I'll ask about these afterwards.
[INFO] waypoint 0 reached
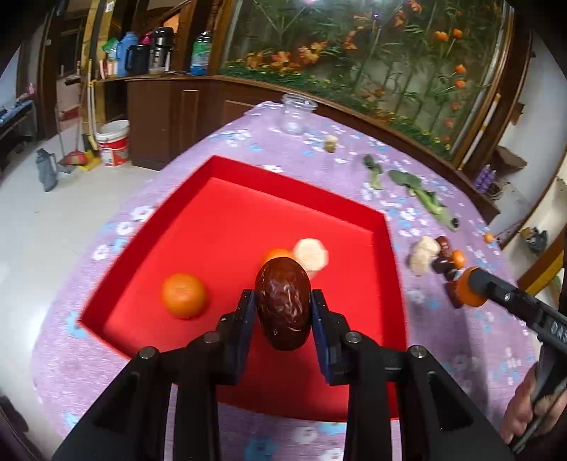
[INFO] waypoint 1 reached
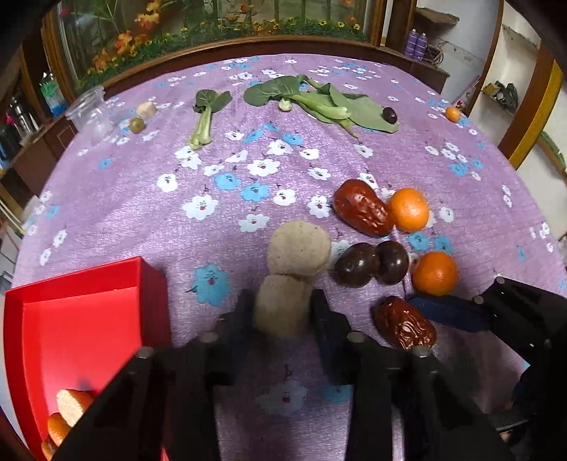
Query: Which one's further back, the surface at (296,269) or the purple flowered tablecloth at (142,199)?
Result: purple flowered tablecloth at (142,199)
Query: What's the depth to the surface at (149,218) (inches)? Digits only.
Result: 6.1
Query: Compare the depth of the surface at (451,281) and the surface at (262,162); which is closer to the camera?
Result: surface at (451,281)
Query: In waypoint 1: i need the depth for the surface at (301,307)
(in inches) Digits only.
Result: 4.1
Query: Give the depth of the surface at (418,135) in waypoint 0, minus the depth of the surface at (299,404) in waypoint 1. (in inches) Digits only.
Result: 41.3
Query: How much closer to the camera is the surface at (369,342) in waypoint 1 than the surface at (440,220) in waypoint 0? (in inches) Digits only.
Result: 12.3
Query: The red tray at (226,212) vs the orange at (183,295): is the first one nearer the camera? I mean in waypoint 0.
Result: nope
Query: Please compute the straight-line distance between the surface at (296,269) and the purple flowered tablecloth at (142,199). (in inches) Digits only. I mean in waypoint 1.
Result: 6.1
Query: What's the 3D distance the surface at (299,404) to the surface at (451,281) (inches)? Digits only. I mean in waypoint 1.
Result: 4.7
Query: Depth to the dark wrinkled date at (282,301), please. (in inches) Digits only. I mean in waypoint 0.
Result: 4.0
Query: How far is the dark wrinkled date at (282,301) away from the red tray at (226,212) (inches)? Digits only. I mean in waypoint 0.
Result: 6.1
